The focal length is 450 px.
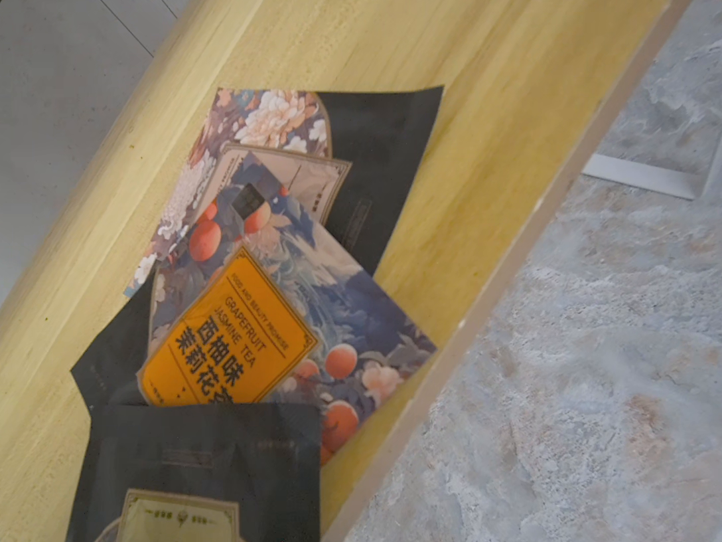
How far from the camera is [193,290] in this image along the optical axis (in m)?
0.12

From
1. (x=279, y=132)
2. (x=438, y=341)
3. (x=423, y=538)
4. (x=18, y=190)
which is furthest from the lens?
(x=18, y=190)

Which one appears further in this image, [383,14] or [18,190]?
[18,190]

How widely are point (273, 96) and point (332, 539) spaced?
0.413 feet

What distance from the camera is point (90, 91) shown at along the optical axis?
36.5cm

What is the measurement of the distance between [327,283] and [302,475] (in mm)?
41

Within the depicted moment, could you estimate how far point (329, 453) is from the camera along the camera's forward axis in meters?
0.09

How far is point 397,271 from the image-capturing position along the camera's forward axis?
0.11 meters

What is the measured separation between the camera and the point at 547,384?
0.24 metres

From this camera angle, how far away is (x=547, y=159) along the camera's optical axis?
103 millimetres

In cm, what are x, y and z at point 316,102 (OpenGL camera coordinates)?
(-1.5, 4.7, -14.1)

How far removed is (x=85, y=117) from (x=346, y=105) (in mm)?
341

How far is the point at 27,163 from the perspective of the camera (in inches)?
13.85

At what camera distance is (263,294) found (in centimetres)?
11.0

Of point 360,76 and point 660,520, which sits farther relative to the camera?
point 660,520

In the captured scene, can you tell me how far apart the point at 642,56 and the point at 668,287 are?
164mm

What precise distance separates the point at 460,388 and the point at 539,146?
17.0 centimetres

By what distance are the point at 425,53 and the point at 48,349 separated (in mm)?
169

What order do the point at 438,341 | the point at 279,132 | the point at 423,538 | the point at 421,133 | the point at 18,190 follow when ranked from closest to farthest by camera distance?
the point at 438,341, the point at 421,133, the point at 279,132, the point at 423,538, the point at 18,190

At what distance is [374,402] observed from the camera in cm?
8.9

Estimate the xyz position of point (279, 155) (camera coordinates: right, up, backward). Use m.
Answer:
(-0.026, 0.032, -0.137)

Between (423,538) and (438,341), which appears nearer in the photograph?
(438,341)

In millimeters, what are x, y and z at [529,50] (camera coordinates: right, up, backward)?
(37, 46, -116)
